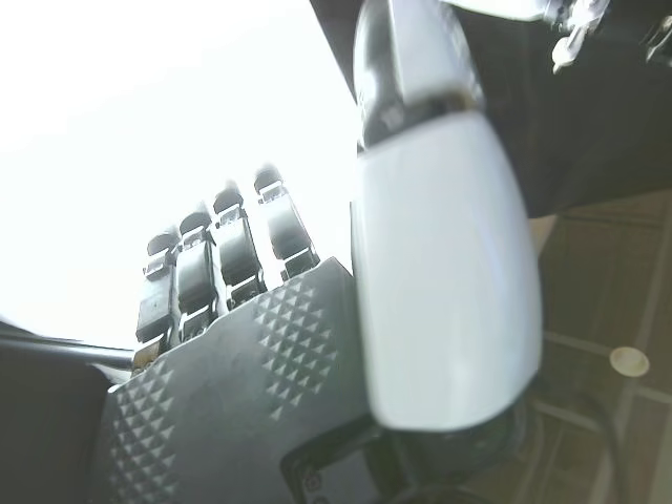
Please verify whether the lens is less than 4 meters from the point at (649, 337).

yes

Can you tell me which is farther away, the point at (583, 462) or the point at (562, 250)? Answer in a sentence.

My answer is the point at (562, 250).

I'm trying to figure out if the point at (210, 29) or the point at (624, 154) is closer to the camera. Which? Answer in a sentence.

Pretty sure it's the point at (210, 29).

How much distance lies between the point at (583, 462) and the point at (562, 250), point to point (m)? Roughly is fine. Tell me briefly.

Roughly 1.3 meters in a straight line.

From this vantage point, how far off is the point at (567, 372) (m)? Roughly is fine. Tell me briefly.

About 2.0 meters from the camera.

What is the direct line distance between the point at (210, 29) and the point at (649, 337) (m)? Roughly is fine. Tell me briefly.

Roughly 2.4 meters.

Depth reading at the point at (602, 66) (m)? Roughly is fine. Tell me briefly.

0.7 meters or so.

